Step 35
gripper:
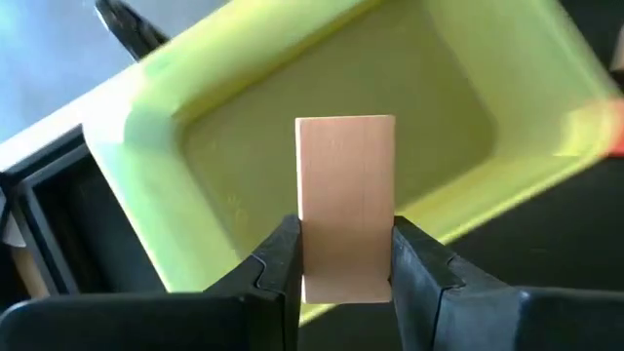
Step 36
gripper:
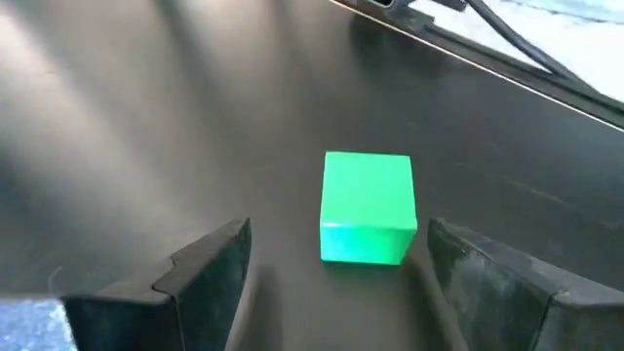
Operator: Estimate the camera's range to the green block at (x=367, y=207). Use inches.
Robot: 3.9 inches
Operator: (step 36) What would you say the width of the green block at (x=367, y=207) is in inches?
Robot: 1.1 inches
